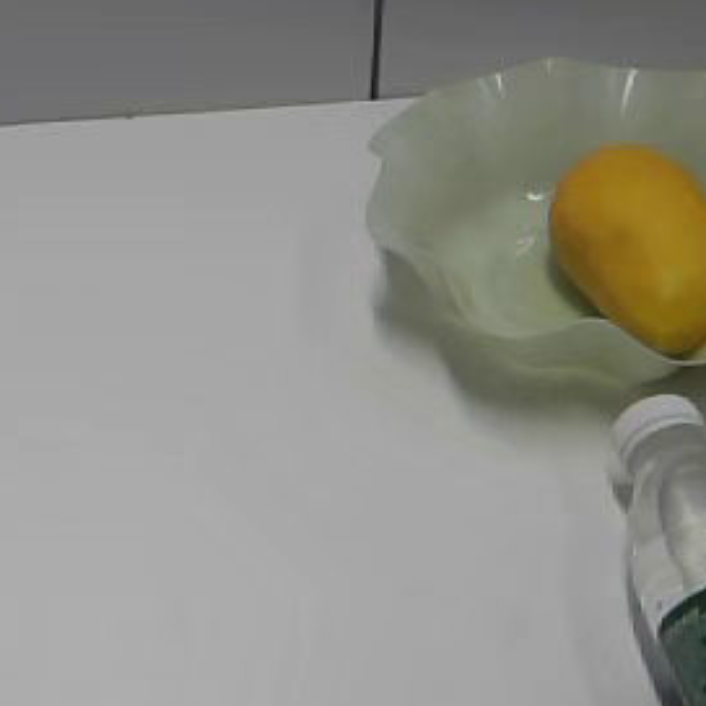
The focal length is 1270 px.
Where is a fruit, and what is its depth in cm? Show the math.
Position in the image: (642, 242)
Opposite edges: (593, 302), (703, 192)
Size in pixels = √((703 - 593)² + (302 - 192)²) = 156 px
Actual size ≈ 6.2 cm
Distance from the camera = focal length × actual size / size in pixels = 1270 × 6.2 / 156 = 50.5 cm
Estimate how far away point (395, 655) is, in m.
0.439
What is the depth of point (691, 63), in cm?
70.9
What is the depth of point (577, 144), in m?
0.615
